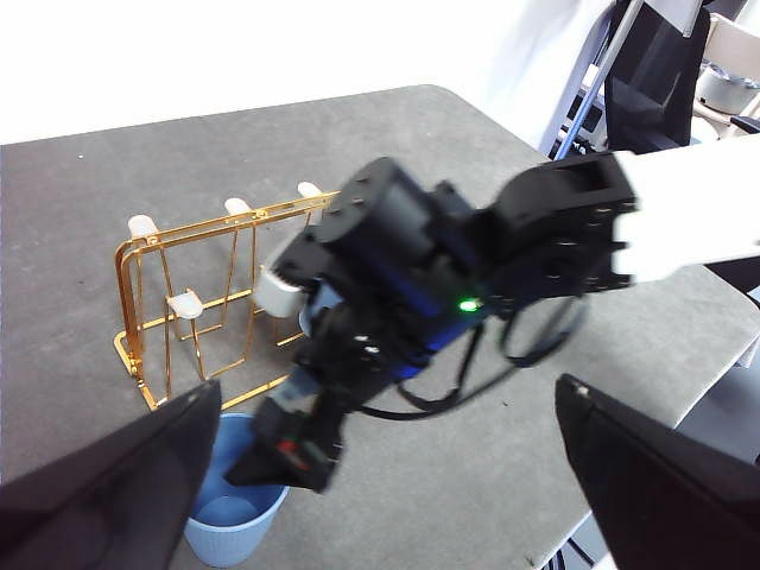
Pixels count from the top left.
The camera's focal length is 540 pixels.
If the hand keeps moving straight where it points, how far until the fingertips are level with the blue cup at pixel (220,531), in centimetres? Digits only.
16.3
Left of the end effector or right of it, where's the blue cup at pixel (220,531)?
left
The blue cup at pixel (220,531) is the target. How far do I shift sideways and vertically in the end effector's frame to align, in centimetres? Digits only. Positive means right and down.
(-11.1, 20.5)
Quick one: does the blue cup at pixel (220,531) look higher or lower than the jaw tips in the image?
lower
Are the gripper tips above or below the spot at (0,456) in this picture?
above
